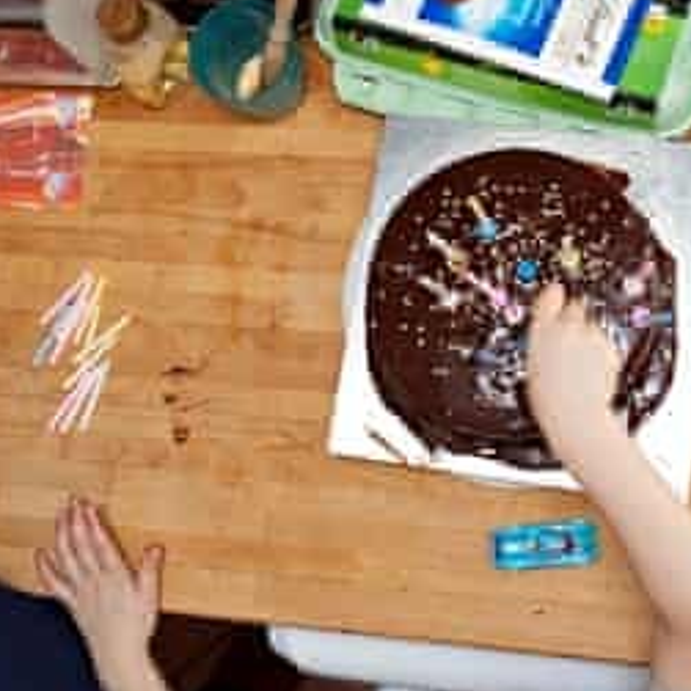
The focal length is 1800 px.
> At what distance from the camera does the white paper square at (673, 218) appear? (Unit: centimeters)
It's about 127 cm away.
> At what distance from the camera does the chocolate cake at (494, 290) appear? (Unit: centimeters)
It's about 127 cm away.
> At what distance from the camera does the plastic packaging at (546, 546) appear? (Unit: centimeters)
It's about 123 cm away.
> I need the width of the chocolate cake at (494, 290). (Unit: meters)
About 0.22 m, judging by the image.
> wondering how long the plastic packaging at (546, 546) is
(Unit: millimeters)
73 mm end to end.
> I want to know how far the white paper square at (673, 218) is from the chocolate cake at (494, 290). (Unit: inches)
Approximately 5 in.
